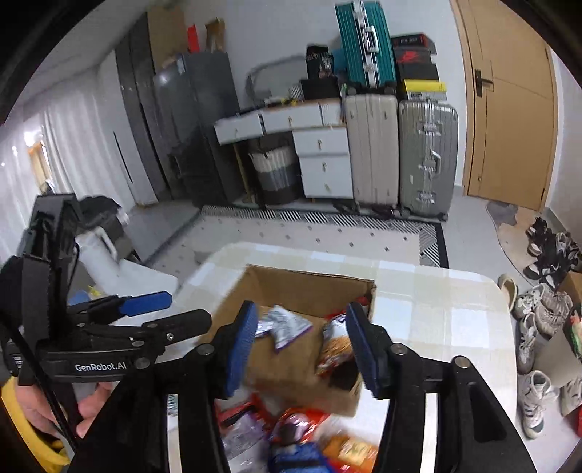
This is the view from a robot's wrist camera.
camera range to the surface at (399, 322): 29.9 centimetres
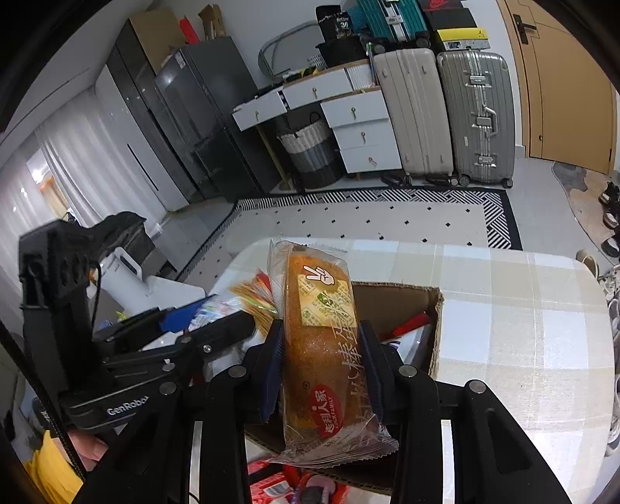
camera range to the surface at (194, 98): 136.0 centimetres
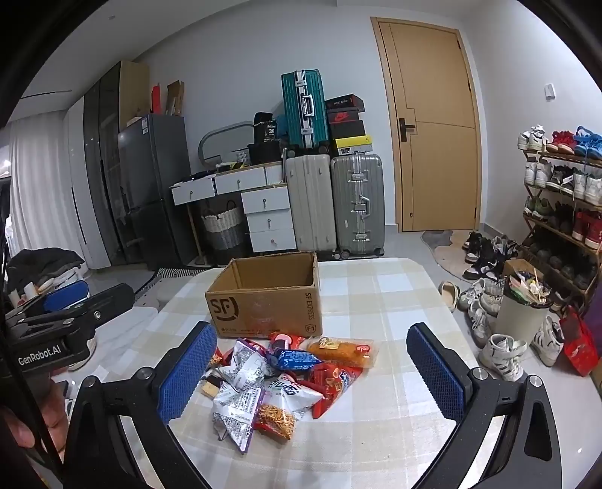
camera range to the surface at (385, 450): 18.6 centimetres
